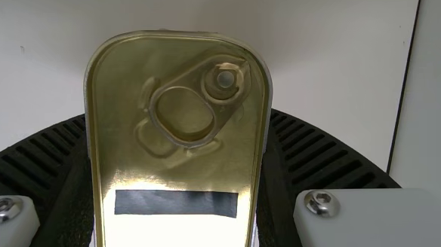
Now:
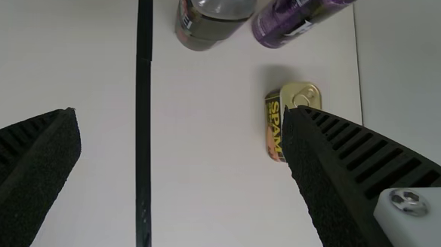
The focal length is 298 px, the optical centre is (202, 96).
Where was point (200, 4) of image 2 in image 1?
out of view
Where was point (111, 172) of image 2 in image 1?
out of view
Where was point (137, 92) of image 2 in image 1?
out of view
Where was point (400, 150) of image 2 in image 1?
on the gripper
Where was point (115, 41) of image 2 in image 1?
out of view
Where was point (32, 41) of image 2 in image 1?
out of view
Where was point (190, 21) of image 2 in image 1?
out of view
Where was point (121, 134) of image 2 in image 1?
out of view
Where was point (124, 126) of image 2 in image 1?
out of view
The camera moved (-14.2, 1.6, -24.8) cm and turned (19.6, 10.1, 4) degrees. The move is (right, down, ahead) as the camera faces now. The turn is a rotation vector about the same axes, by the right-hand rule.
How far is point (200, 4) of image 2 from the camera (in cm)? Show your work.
Same point in image 1: out of view, so can't triangulate
Estimated depth ~ 27.2 cm
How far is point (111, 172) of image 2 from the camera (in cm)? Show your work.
Same point in image 1: out of view, so can't triangulate
Estimated depth ~ 34.8 cm
